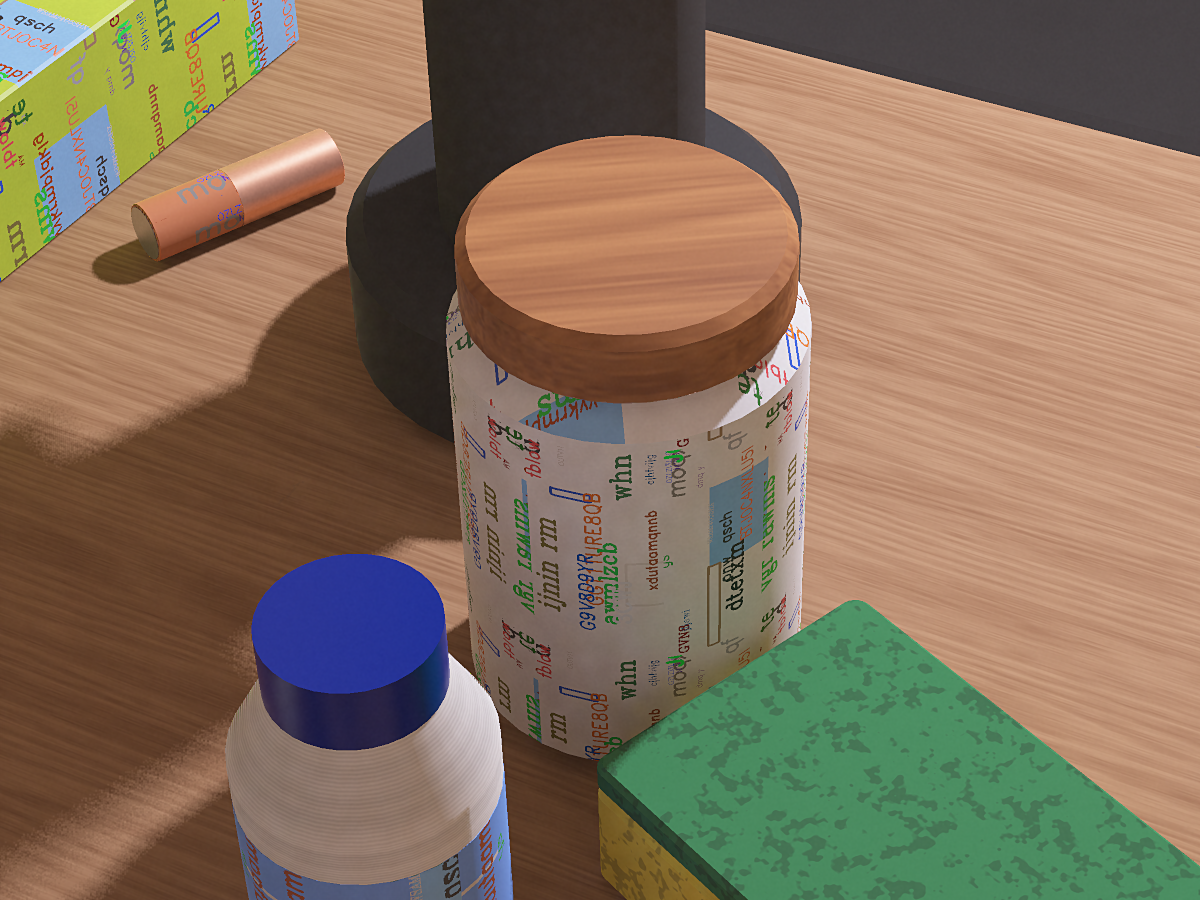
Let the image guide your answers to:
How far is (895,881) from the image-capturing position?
457mm

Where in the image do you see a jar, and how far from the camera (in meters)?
(627, 432), 0.456 meters

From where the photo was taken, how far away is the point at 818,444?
583mm

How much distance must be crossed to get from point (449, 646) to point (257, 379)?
94mm

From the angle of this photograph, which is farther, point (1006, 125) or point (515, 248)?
point (1006, 125)

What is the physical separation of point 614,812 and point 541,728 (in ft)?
0.122

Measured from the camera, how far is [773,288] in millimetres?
455

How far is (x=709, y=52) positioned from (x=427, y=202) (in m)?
0.129

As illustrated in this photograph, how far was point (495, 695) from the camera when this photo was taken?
0.519 meters

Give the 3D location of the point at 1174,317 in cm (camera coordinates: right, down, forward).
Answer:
(12.9, -3.0, 61.2)

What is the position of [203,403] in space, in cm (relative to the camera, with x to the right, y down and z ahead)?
(-8.7, -1.0, 59.8)

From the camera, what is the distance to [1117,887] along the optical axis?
455mm

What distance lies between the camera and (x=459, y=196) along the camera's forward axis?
1.859 ft

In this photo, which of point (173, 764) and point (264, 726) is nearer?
point (264, 726)

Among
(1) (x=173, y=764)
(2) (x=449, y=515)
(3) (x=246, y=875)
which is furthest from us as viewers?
(2) (x=449, y=515)

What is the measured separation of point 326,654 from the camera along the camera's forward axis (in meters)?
0.418

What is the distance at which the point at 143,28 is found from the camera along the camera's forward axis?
64.2cm

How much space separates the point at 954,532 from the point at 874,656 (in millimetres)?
75
